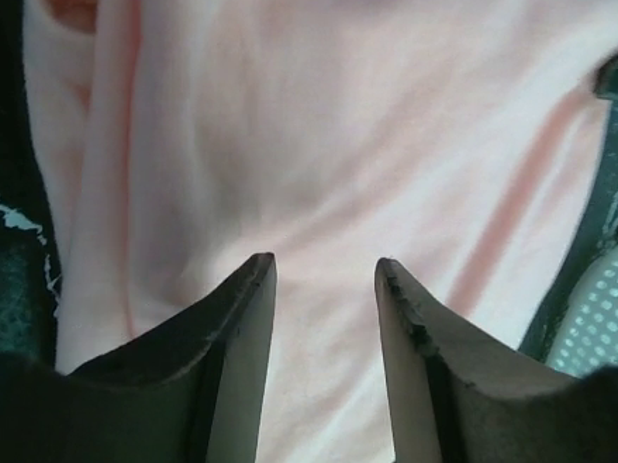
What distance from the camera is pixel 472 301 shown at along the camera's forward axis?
25.0 centimetres

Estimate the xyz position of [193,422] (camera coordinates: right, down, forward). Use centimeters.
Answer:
(-1.4, 2.4, 7.1)

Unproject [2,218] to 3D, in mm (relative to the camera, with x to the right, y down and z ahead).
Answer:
(-71, -3, 129)

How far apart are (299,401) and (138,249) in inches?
3.65

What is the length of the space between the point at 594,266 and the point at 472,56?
1.055 ft

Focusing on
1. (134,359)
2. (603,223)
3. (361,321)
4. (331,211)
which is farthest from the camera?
(603,223)

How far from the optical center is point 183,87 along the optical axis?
0.399ft

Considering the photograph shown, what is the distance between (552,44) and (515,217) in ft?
0.260

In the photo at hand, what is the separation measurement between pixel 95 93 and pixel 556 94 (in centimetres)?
17.7

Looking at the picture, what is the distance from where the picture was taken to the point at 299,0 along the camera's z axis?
0.134 meters

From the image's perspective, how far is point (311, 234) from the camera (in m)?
0.174

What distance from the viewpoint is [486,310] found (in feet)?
0.853

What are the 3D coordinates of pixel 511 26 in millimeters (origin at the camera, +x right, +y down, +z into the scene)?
(68, -69, 176)

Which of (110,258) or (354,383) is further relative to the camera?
(354,383)

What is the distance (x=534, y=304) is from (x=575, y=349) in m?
0.177

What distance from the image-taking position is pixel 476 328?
0.094 metres

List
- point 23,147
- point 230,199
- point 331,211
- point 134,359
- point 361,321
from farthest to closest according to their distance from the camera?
point 361,321 → point 331,211 → point 230,199 → point 23,147 → point 134,359

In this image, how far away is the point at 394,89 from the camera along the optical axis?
0.540ft

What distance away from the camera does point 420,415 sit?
8.3 centimetres

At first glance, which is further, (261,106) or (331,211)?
(331,211)

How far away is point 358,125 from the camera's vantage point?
16.4 cm

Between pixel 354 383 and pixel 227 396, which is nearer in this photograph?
pixel 227 396

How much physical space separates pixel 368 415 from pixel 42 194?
15.1 centimetres
